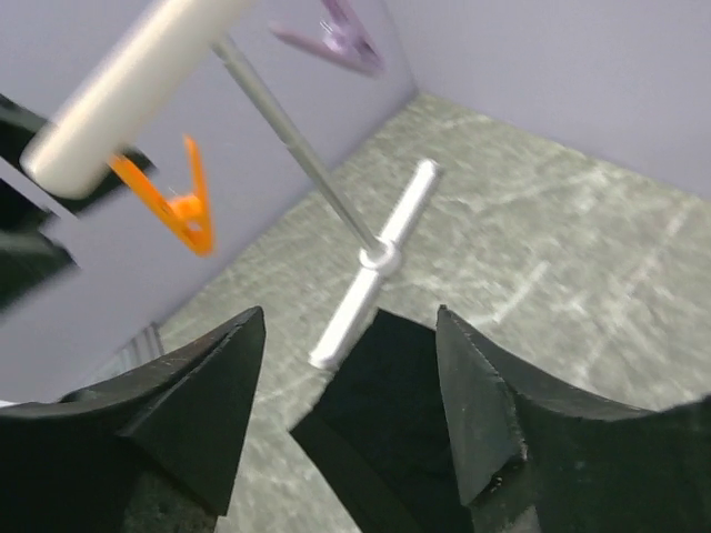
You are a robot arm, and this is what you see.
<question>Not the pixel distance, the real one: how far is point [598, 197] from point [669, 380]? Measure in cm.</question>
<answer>24.9 cm</answer>
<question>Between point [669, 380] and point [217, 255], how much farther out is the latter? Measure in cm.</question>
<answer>42.7 cm</answer>
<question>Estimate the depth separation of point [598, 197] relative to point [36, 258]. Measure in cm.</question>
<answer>39.5 cm</answer>
